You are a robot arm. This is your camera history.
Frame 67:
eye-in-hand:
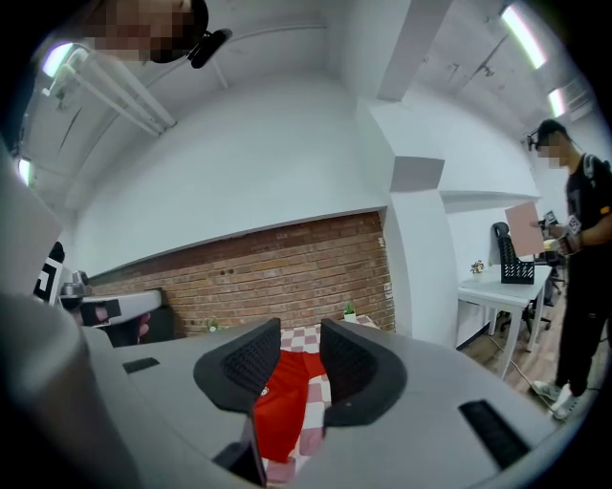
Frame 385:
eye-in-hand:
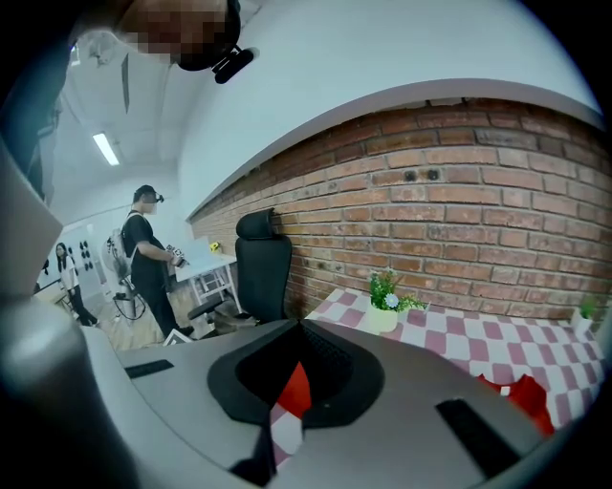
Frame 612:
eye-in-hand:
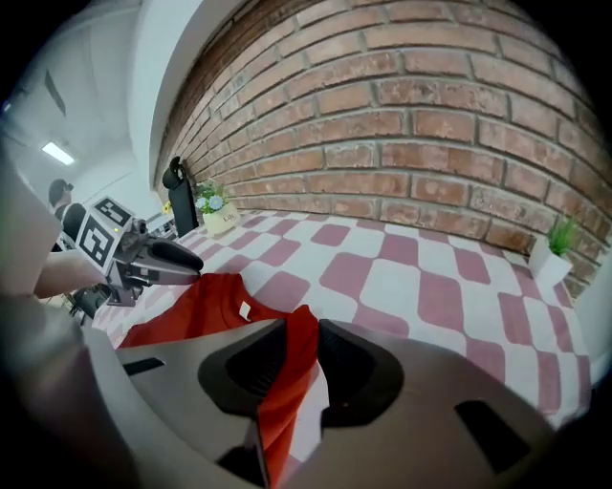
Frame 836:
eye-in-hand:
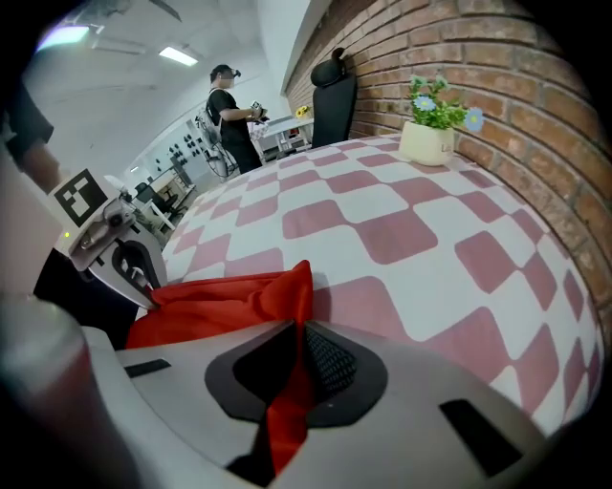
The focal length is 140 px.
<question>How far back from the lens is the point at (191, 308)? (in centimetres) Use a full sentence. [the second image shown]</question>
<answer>The distance from the camera to the point at (191, 308) is 185.9cm.</answer>
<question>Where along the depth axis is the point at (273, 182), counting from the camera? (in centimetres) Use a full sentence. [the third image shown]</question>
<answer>The point at (273, 182) has a depth from the camera of 42.2cm.</answer>
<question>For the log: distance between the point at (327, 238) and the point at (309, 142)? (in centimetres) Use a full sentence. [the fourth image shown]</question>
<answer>The 3D distance between the point at (327, 238) and the point at (309, 142) comes to 158.7cm.</answer>
